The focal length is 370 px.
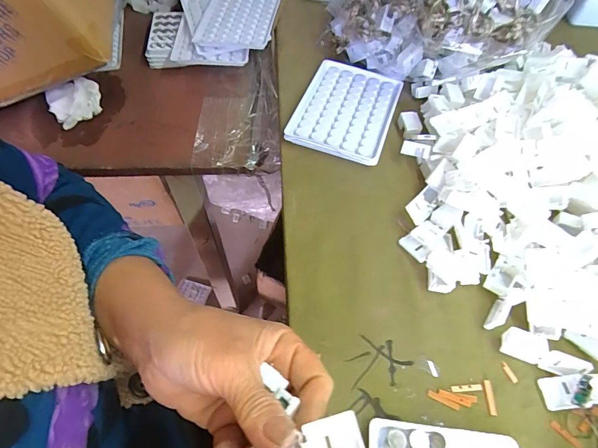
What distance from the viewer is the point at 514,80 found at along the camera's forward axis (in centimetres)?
36.7

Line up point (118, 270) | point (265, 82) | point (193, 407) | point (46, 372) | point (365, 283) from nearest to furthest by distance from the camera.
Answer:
1. point (46, 372)
2. point (193, 407)
3. point (118, 270)
4. point (365, 283)
5. point (265, 82)

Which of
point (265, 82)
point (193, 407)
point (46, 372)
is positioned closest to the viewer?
point (46, 372)

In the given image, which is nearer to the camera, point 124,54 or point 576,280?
point 576,280

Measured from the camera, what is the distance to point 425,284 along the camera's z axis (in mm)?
295

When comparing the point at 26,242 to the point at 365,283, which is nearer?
the point at 26,242

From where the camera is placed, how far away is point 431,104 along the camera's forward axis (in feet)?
1.213

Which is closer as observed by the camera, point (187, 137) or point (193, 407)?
point (193, 407)

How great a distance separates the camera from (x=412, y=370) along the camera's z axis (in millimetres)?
265

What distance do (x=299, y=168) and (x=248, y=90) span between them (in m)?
0.174

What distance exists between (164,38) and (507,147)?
0.428m

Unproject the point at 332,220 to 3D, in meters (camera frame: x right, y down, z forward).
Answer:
(0.029, -0.004, 0.325)

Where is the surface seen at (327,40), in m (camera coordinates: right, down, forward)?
(0.034, -0.220, 0.443)

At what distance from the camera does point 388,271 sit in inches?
11.82

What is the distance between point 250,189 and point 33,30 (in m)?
0.732

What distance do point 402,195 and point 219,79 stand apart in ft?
0.949

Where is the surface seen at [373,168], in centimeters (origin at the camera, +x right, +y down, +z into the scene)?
(7.1, -5.3, 35.4)

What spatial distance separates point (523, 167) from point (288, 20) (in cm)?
34.6

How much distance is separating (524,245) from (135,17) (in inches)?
23.02

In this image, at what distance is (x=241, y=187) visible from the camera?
1055 mm

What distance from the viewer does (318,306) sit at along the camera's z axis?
0.940 ft

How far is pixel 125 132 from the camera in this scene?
0.428m

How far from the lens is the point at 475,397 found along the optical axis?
0.256 metres
